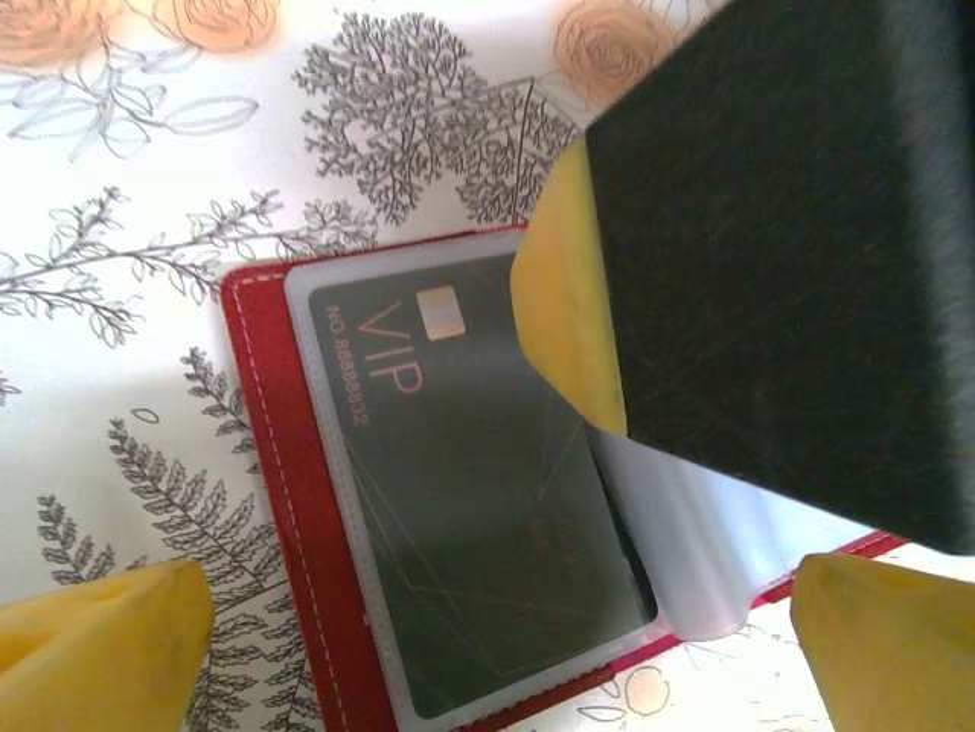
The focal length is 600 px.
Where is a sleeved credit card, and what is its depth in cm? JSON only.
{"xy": [503, 593], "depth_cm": 12.3}
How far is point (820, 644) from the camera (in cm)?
8.7
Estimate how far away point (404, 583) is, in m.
0.119
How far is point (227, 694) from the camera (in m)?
0.112
